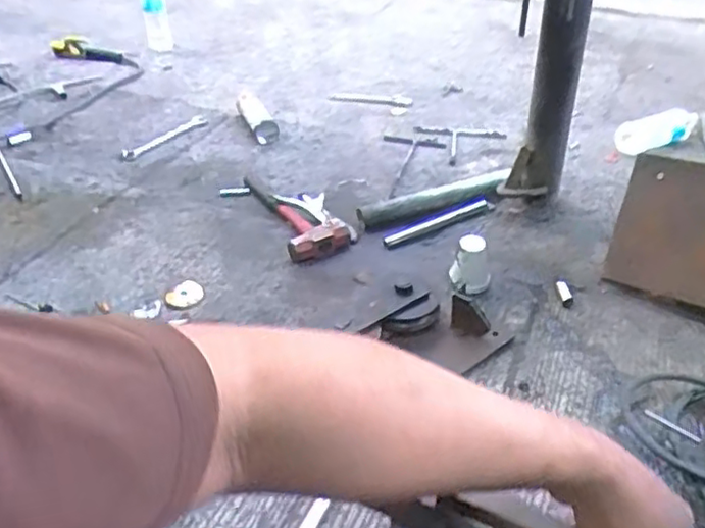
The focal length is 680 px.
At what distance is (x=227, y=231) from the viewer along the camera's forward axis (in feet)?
4.927

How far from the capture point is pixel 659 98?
200.9 centimetres

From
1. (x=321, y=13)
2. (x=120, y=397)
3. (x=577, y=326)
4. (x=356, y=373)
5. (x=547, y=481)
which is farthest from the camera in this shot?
(x=321, y=13)

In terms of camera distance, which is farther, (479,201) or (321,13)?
(321,13)

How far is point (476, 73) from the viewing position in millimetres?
2152

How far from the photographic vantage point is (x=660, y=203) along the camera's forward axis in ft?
4.098

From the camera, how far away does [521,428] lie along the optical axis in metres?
0.367

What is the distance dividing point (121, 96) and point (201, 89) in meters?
0.253

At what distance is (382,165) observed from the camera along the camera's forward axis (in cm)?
171.2

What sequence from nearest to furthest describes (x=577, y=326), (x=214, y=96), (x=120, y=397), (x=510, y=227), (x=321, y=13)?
1. (x=120, y=397)
2. (x=577, y=326)
3. (x=510, y=227)
4. (x=214, y=96)
5. (x=321, y=13)

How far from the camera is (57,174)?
1.799 metres

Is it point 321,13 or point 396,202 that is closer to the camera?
point 396,202

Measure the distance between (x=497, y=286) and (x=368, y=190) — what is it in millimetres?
449

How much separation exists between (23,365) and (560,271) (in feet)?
4.005

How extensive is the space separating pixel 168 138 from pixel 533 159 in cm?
101.7

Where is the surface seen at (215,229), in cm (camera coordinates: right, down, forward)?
(-29.7, -7.5, 149.1)

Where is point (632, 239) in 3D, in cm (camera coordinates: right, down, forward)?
(53.7, -4.8, 127.5)

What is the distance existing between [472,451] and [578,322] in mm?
926

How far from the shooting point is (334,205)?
61.63 inches

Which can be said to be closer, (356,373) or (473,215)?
(356,373)

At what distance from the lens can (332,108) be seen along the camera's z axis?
1973 mm

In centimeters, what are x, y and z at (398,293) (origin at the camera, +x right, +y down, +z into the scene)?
(8.0, 5.0, 117.3)

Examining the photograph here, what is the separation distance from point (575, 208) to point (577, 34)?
0.396 m
